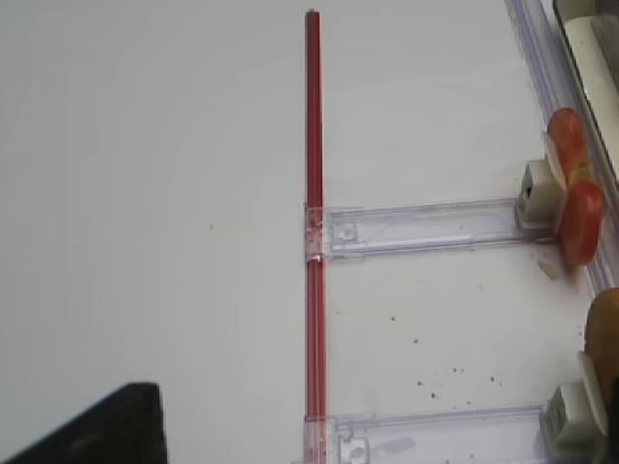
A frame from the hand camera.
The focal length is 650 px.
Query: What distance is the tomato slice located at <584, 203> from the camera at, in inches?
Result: Around 13.5 in.
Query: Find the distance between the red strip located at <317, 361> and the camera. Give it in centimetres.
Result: I'd estimate 36.1 cm.
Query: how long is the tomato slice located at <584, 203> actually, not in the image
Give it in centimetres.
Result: 4.9 cm end to end.
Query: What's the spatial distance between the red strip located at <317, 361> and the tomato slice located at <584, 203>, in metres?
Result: Somewhere around 0.166 m.
